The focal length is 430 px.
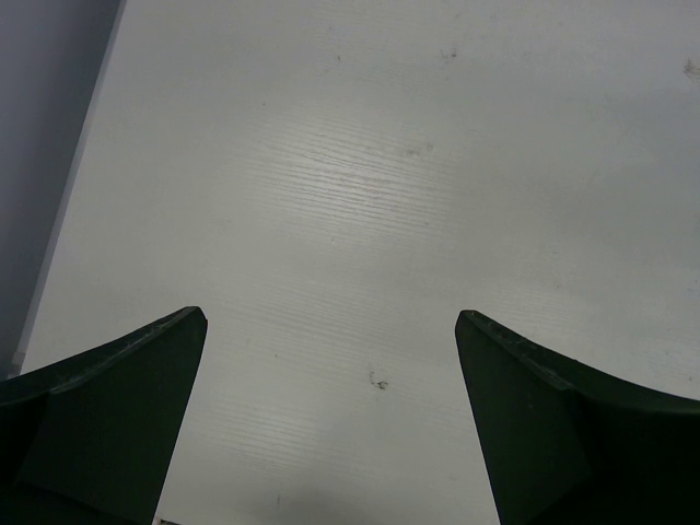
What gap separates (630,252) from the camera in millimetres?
326

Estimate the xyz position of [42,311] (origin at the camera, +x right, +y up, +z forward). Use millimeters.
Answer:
(-244, -33, 339)

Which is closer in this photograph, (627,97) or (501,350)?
(501,350)

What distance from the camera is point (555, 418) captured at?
0.081 meters

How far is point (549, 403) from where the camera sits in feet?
0.272

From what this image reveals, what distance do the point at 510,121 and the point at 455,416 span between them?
0.234 meters

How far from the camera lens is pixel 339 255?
0.334 metres

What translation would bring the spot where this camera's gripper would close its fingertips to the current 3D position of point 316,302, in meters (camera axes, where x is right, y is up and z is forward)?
(-0.017, -0.008, 0.182)

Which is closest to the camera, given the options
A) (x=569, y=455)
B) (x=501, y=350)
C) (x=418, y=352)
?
(x=569, y=455)

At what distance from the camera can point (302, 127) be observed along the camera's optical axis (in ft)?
1.133

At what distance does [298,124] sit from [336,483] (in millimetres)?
282

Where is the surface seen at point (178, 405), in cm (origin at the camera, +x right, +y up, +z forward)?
(-5.0, -4.1, 12.7)

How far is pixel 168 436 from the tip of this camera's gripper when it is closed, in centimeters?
6.1

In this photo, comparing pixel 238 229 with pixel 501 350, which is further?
pixel 238 229

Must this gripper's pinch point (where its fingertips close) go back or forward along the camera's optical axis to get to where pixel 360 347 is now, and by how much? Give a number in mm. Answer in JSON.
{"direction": "forward", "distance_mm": 178}

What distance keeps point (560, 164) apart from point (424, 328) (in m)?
0.168

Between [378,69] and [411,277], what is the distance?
0.565 ft

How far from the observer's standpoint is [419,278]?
330mm

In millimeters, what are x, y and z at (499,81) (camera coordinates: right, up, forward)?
(124, 152, 343)

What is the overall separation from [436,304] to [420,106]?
159 millimetres

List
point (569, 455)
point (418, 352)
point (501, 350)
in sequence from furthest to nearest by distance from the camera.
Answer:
point (418, 352) > point (501, 350) > point (569, 455)

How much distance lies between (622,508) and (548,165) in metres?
0.317

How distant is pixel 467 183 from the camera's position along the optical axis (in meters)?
0.336

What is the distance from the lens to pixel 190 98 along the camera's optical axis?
0.351 metres

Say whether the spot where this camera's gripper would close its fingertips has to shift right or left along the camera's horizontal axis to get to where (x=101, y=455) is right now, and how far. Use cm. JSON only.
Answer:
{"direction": "left", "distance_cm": 4.5}

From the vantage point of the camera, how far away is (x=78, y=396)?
80mm
